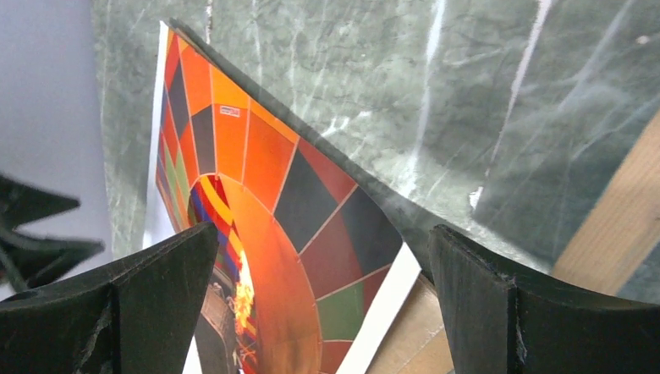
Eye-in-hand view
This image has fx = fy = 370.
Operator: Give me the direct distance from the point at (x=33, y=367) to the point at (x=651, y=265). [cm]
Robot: Around 16.5 centimetres.
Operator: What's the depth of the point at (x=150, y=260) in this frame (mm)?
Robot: Roughly 101 millimetres from the viewpoint.
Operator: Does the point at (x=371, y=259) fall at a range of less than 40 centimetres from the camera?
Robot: yes
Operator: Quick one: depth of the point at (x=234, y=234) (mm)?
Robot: The point at (x=234, y=234) sits about 297 millimetres away.
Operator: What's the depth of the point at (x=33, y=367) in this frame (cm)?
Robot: About 6.2 centimetres.
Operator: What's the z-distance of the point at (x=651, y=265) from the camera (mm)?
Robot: 118 millimetres or so.
